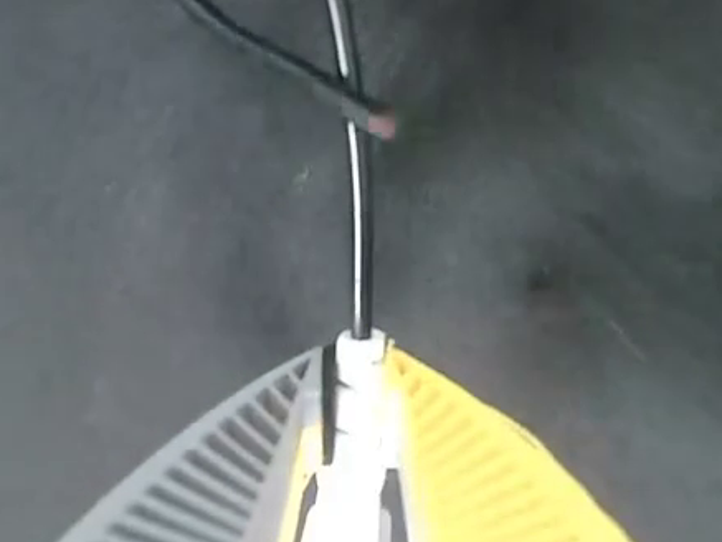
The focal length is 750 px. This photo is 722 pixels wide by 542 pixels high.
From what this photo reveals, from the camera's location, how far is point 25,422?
20.5cm

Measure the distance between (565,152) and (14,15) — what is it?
123mm

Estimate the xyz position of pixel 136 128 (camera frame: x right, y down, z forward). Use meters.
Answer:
(-0.050, -0.032, 0.168)

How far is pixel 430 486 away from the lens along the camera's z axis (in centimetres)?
9.6

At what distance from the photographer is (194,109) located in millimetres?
163

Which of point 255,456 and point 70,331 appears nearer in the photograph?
point 255,456

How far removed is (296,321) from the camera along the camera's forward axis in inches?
6.88

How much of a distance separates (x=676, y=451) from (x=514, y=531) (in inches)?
3.81

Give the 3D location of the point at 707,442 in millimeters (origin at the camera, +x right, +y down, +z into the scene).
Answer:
(75, 37, 163)

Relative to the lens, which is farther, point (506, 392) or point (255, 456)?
point (506, 392)

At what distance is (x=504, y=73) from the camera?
0.144 meters

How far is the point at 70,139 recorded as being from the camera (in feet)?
0.569

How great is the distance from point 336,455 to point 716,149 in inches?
3.56

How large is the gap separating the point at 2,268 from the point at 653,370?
0.513 feet

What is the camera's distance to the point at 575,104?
144 mm

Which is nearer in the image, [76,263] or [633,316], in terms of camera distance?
[633,316]

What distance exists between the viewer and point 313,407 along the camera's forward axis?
0.114 metres
